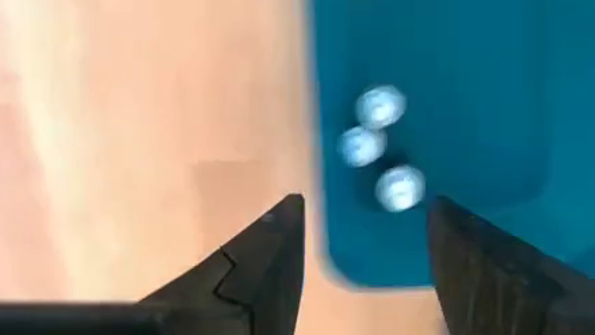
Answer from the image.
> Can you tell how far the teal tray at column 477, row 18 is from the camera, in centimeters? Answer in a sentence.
I'd say 20.8 cm.
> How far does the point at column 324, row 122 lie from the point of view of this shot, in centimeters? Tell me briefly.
Roughly 23.3 cm from the viewpoint.
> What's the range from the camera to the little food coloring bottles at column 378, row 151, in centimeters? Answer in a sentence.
The camera is 22.0 cm from the little food coloring bottles at column 378, row 151.
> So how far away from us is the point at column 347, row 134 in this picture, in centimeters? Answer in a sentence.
I'd say 22.5 cm.
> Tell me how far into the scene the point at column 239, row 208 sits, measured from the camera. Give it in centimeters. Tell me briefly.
Somewhere near 25.2 cm.
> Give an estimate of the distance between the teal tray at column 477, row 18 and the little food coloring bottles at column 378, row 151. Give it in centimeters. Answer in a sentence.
It's about 8.2 cm.
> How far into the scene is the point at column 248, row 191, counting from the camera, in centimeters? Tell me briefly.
Depth: 24.9 cm.
